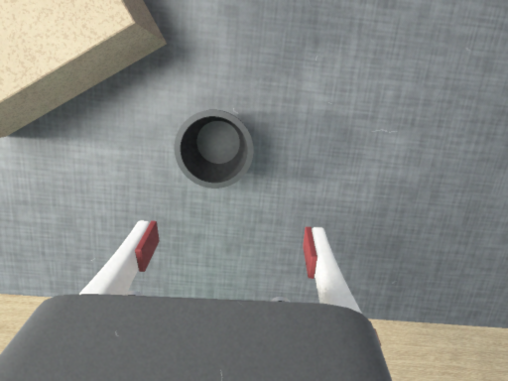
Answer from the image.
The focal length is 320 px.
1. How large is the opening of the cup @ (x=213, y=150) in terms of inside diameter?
About 5.4cm.
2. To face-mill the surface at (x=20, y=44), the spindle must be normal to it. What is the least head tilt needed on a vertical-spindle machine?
About 0°.
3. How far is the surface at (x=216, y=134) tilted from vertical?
About 90°.
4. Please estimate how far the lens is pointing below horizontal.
About 73°.
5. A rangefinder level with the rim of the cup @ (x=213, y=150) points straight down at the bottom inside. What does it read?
About 4.5cm.
